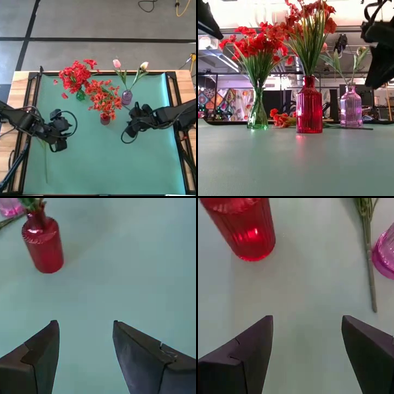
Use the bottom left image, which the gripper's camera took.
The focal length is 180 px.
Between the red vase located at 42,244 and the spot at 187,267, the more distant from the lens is the spot at 187,267.
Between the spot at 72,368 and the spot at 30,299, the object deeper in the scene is the spot at 30,299.
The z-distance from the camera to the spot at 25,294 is 30.4 cm.
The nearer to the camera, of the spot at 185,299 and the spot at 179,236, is the spot at 185,299.
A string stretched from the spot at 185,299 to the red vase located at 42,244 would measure 25.4 cm.
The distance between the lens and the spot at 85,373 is 25.8 cm.
